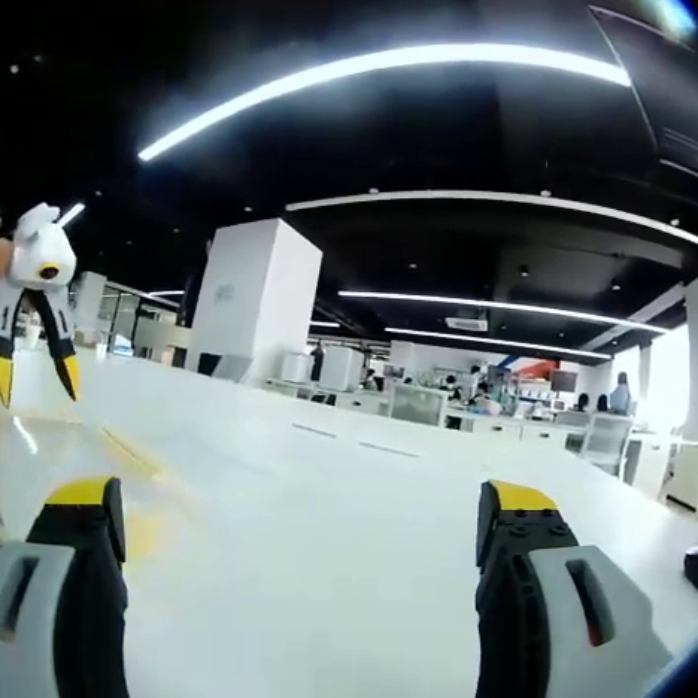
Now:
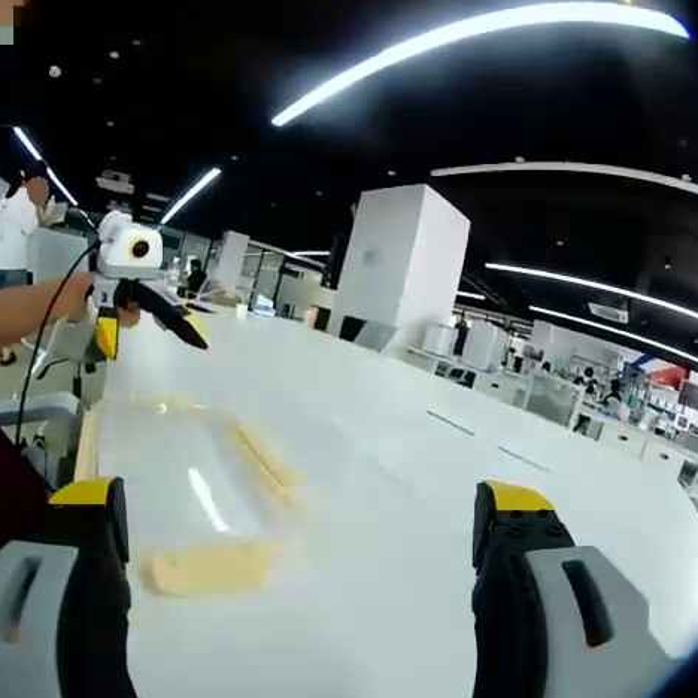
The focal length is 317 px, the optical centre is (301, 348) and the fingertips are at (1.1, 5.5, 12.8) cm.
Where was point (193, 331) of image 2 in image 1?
[66, 373]
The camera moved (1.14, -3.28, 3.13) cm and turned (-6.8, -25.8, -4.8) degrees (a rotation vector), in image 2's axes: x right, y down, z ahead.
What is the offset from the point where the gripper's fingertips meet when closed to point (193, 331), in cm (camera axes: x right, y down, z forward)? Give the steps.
Match in image 1: (66, 373)
Lens distortion: too large to triangulate
Depth ≈ 33.7 cm
Right of the camera ≈ -12.0 cm
Down from the camera ≈ -1.9 cm
From the fingertips = (right, down, depth) − fingertips = (-12.0, -1.9, 33.7) − (1.1, 5.5, 12.8) = (-13.1, -7.4, 20.9) cm
If I closed now, would that point be between the fingertips? no
